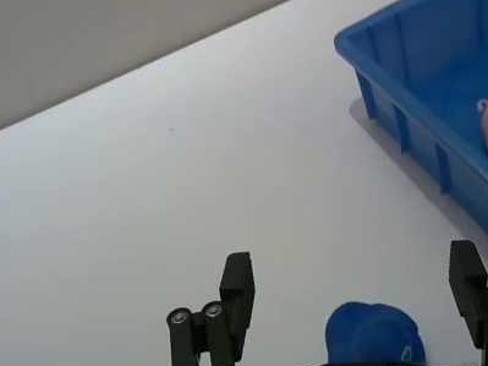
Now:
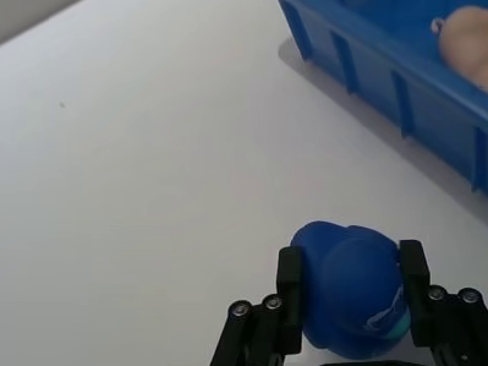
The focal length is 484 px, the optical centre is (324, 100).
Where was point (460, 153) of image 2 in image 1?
[484, 214]
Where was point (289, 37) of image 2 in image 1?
[360, 97]
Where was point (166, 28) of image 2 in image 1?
[260, 76]
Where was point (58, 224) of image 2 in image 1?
[163, 224]
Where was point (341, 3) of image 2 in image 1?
[407, 74]
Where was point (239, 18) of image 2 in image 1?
[320, 76]
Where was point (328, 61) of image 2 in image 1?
[389, 124]
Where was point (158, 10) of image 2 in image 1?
[255, 59]
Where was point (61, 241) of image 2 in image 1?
[164, 238]
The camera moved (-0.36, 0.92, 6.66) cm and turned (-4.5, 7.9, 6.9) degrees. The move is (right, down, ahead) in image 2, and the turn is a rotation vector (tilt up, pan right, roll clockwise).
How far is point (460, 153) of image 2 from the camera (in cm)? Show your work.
In image 1: (484, 214)
Lens distortion: small
Corrected for the turn = (484, 214) rotated by (4.5, -7.9, -6.9) degrees = (421, 156)
Disparity in x = 421 − 460 = -39 px
Pixels from centre = 421 − 324 = 97 px
Depth = (focal length × move right − pixels from centre × move ahead) / disparity = (484 × (-0.36) − 97 × 6.66) / (-39) = (-174.24 − 646.02) / (-39) = -820.26 / (-39) = 21.0 cm
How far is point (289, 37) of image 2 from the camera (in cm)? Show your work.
In image 1: (360, 97)
Lens distortion: small
Corrected for the turn = (360, 97) rotated by (4.5, -7.9, -6.9) degrees = (290, 59)
Disparity in y = 59 − 37 = 22 px
Pixels from centre = 59 − 100 = -41 px
Depth = (focal length × move down − pixels from centre × move ahead) / disparity = (484 × 0.92 − (-41) × 6.66) / 22 = (445.28 − (-273.06)) / 22 = 718.34 / 22 = 32.7 cm
